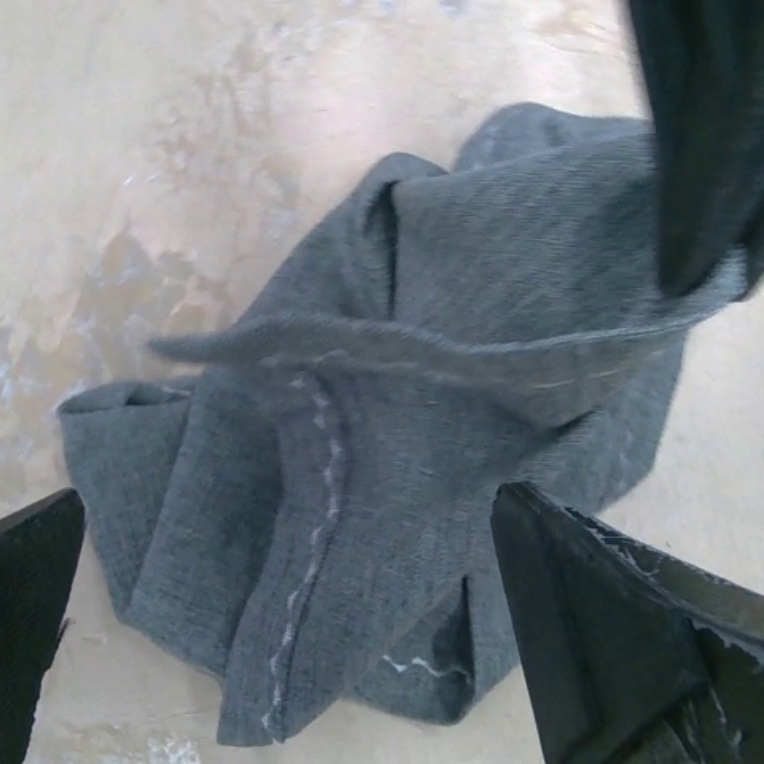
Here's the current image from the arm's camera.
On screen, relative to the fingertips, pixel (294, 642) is lower.
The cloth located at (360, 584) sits 10cm from the gripper's fingertips.
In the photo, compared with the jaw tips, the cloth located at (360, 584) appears lower.
